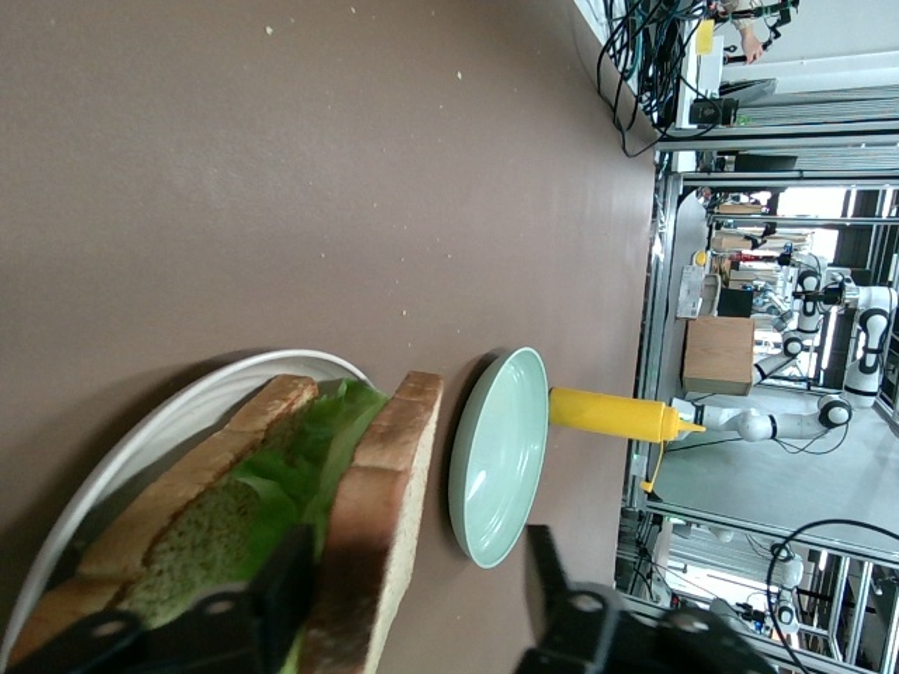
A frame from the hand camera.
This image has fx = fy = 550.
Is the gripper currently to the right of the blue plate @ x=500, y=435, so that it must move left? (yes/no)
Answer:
No.
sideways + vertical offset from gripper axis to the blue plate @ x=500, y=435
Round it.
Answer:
Right by 5 centimetres, down by 6 centimetres.
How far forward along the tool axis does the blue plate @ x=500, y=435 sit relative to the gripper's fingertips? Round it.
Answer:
36 centimetres.
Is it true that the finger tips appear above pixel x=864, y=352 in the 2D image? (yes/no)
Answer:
No.
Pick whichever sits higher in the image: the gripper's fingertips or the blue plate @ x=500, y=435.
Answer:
The blue plate @ x=500, y=435.
